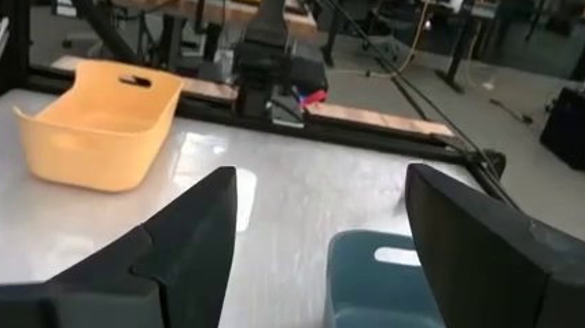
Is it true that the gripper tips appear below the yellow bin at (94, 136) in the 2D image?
Yes.

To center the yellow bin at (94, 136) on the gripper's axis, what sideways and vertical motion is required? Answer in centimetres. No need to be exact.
You'd move 20 cm left and 12 cm down.

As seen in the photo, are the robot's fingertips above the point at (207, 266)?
Yes.

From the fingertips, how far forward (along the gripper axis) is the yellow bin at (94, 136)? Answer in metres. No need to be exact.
Approx. 0.31 m.

